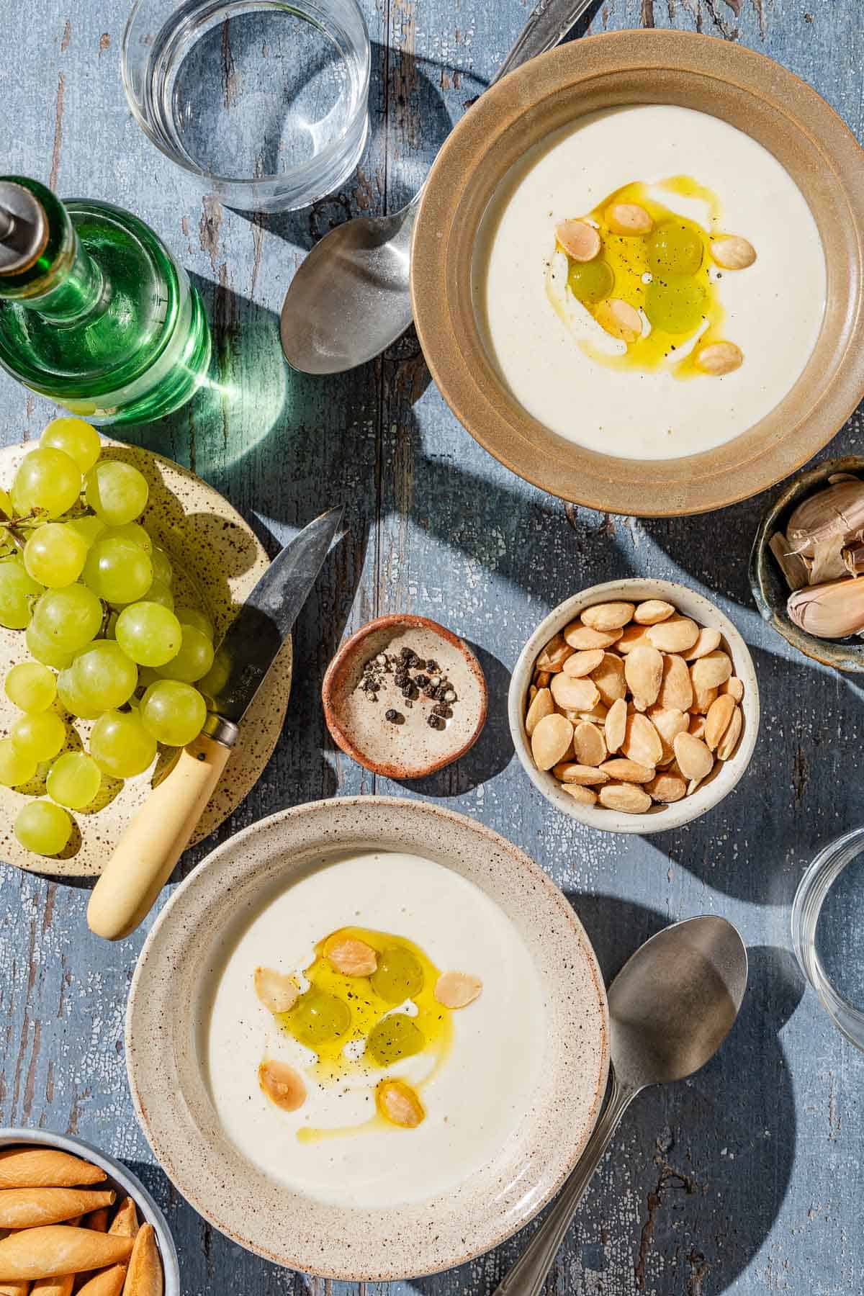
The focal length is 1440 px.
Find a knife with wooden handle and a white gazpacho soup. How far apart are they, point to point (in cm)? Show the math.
Knife with wooden handle: at (215, 738), depth ≈ 59.2 cm
White gazpacho soup: at (648, 281), depth ≈ 57.9 cm
Difference across the image ≈ 25.5 cm
Depth difference = 59.2 - 57.9 = 1.3 cm
Straight-line distance = sqrt(difference across the image^2 + depth difference^2) = sqrt(25.5^2 + 1.3^2) = 25.5 cm
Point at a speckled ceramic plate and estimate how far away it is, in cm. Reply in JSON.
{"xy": [192, 991], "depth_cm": 60.8}
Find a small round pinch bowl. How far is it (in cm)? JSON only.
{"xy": [721, 769], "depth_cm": 59.8}
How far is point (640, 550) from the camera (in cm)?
64.0
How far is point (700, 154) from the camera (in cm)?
57.2
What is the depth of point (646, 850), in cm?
64.1
